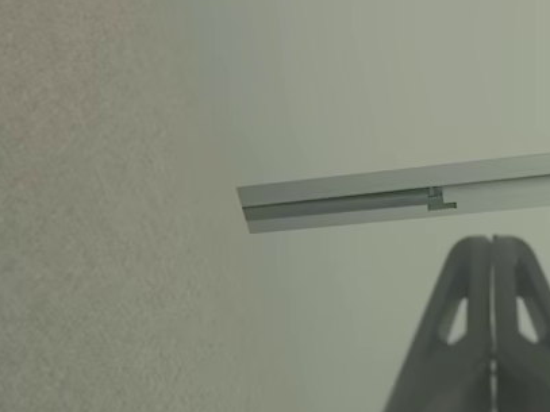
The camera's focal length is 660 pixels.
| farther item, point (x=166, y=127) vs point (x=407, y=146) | point (x=407, y=146) |
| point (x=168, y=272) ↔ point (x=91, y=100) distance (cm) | 8.5 |
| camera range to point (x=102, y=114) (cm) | 29.9 |
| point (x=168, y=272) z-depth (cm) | 33.3 |
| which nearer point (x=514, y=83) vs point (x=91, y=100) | point (x=91, y=100) |
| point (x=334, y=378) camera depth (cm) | 92.9 |
